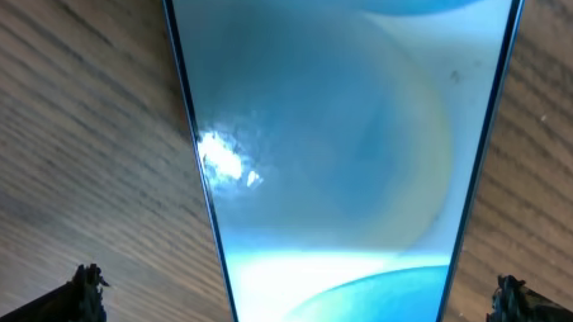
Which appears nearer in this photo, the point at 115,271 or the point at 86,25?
the point at 86,25

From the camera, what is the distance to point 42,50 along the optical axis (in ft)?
0.35

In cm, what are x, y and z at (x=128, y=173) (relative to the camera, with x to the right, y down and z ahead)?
(-4.8, 0.4, 12.7)

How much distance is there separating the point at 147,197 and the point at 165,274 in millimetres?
37

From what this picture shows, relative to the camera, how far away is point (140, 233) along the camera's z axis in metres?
0.14

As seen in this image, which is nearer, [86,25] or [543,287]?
[86,25]

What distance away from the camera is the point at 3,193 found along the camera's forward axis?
0.14 meters

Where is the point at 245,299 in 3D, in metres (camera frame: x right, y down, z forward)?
(-0.014, 0.047, 0.141)

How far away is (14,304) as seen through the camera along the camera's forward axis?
17.0 centimetres

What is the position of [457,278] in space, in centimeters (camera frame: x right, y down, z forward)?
(6.1, 4.2, 14.4)

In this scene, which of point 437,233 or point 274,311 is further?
point 274,311

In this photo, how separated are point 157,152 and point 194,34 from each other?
44 millimetres

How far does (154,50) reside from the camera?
0.10 meters

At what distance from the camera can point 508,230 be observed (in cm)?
13.0

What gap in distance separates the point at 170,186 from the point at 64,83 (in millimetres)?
41

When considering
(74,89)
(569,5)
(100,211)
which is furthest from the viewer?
(100,211)

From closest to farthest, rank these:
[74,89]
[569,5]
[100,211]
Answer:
[569,5] → [74,89] → [100,211]

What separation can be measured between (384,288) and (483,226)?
0.04 m

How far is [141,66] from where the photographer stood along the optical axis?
0.11 m

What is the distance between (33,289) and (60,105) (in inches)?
3.47

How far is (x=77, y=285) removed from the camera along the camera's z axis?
0.291 feet

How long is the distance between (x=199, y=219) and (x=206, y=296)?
3.9cm

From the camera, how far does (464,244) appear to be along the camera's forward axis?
0.14 m
